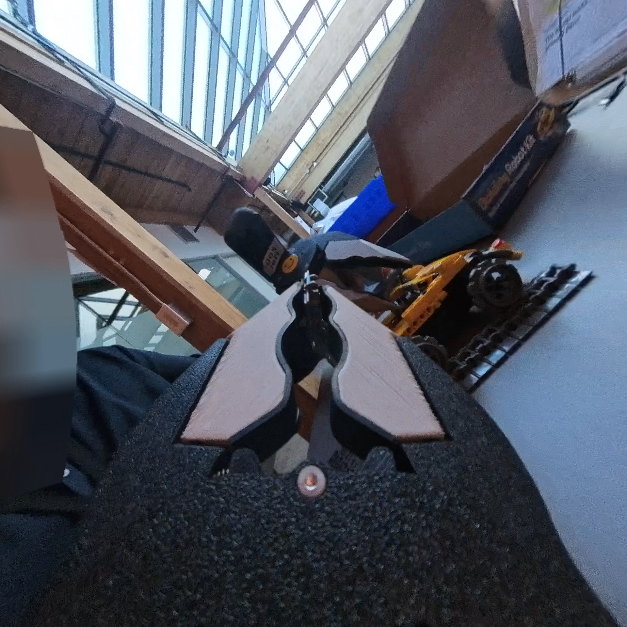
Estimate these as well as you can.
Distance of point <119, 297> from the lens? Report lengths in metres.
About 3.860 m.

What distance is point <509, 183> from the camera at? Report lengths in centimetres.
31.5 cm.

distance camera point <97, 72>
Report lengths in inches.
That's 112.6 in.

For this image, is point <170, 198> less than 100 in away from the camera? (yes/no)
no

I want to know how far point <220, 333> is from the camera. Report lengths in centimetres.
Approximately 103.8 cm.

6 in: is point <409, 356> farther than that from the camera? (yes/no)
no

